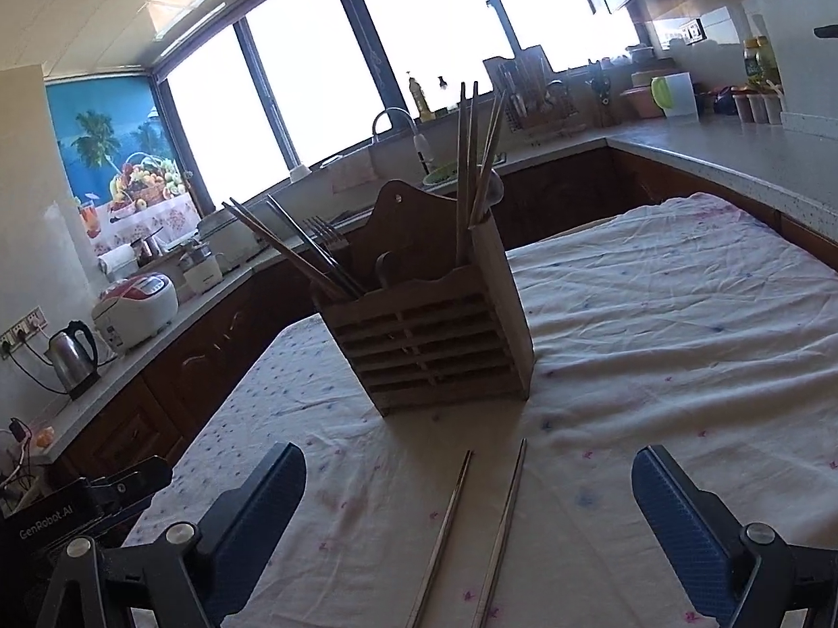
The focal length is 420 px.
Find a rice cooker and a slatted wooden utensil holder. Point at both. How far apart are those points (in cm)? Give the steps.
Rice cooker: pixel (132, 311), depth ~ 103.0 cm
Slatted wooden utensil holder: pixel (447, 335), depth ~ 31.1 cm
Gap across the image ~ 106.8 cm
Depth gap = 103.0 - 31.1 = 71.9 cm
Straight-line distance = sqrt(gap across the image**2 + depth gap**2) = sqrt(106.8**2 + 71.9**2) = 128.7 cm
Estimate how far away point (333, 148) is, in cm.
200.7
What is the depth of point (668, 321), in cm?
33.6
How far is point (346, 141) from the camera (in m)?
1.986
